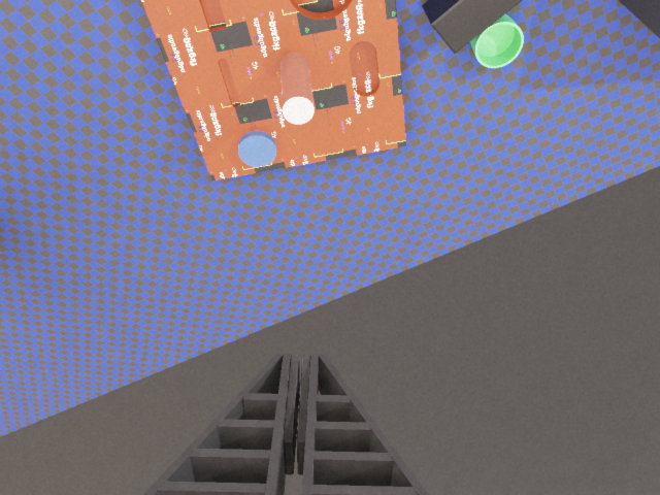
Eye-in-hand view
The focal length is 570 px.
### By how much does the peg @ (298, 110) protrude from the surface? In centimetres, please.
approximately 6 centimetres

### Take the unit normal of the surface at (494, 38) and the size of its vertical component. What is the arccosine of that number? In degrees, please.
approximately 0 deg

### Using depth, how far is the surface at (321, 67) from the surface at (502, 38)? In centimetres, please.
approximately 14 centimetres

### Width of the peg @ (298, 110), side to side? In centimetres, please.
approximately 2 centimetres

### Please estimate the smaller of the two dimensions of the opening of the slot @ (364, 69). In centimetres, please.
approximately 2 centimetres

